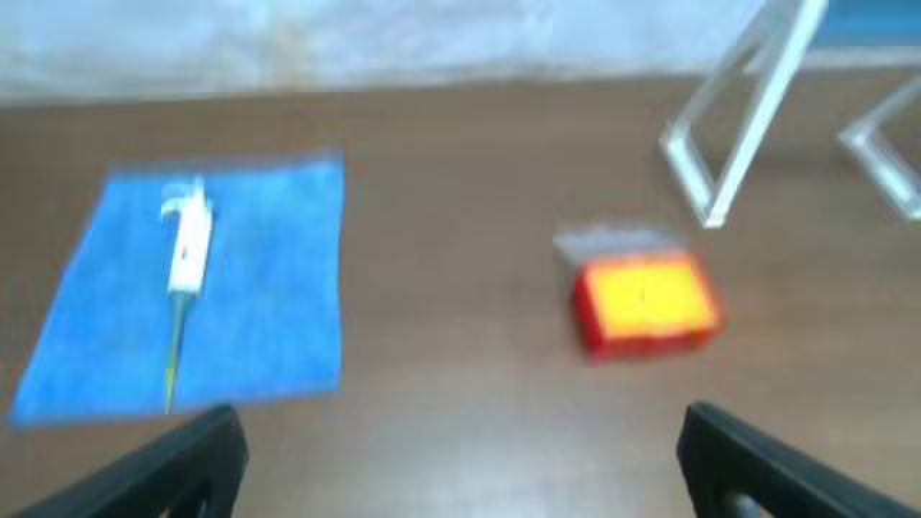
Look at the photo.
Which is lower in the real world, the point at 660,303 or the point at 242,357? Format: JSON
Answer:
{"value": "point at 242,357"}
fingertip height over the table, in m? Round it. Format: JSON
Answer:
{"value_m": 0.34}
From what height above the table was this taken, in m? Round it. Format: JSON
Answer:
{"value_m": 0.44}
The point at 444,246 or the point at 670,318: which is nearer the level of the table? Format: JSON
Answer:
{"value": "point at 444,246"}
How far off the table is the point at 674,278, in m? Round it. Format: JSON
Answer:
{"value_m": 0.06}
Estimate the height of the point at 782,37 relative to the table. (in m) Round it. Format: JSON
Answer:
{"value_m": 0.22}
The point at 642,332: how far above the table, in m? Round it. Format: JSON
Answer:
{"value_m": 0.06}
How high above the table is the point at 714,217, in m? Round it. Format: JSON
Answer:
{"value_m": 0.02}
